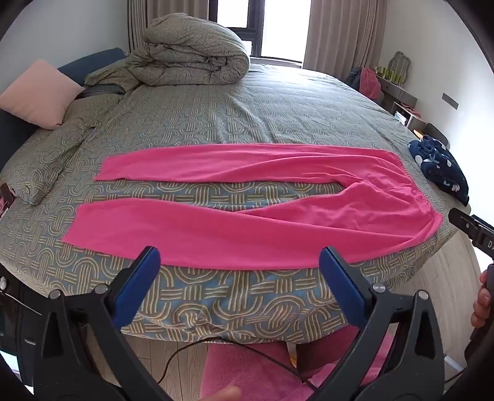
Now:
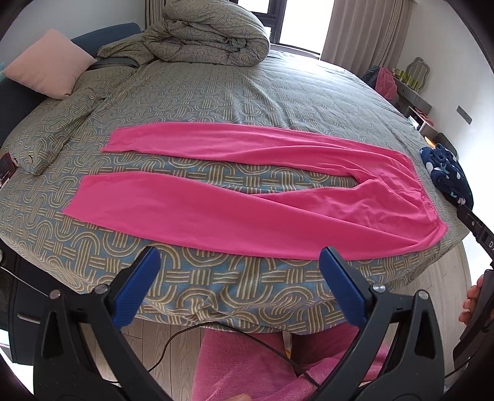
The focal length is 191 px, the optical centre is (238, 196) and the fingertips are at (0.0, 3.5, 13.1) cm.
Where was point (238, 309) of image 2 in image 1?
[232, 322]
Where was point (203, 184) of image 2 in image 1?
[190, 206]
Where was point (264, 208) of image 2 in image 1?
[249, 224]
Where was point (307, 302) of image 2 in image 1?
[301, 311]
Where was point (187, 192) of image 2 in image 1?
[176, 214]
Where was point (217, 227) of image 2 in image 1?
[205, 245]
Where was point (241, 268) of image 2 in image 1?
[230, 282]
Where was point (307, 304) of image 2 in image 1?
[302, 314]
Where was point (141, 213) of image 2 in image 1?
[134, 237]
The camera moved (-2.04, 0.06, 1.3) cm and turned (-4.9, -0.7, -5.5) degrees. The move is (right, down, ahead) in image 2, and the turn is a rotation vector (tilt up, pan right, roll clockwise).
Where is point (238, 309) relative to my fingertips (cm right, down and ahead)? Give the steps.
Same point in image 1: (232, 322)
Lens distortion: too large to triangulate
Depth by eye ≈ 20.4 cm
Right of the camera ≈ -0.1 cm
Down from the camera ≈ 14.0 cm
From the fingertips = (right, down, depth) - fingertips = (-0.1, 14.0, 20.4) - (0.0, 3.5, 13.1) = (-0.1, 10.5, 7.3) cm
Between the fingers? no
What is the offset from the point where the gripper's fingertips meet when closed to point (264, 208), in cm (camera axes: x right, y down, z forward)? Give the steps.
Same point in image 1: (249, 224)
Lens distortion: small
Corrected for the turn = (249, 224) rotated by (4.9, 0.7, 5.5) degrees = (249, 209)
Shift in x = 249 - 264 = -15 px
Pixels from centre = 249 - 238 = 11 px
Depth = (focal length × move right - pixels from centre × move ahead) / shift = (191 × (-2.04) - 11 × 1.3) / (-15) = (-389.64 - 14.3) / (-15) = -403.94 / (-15) = 26.9 cm
Right of the camera = (x - centre x) × depth / focal length = (264 - 238) × 26.9 / 191 = 3.7 cm
Down from the camera = (y - centre y) × depth / focal length = (208 - 196) × 26.9 / 191 = 1.7 cm
From the fingertips = (right, down, depth) - fingertips = (3.7, 1.7, 26.9) - (0.0, 3.5, 13.1) = (3.7, -1.8, 13.8) cm
Between the fingers? no
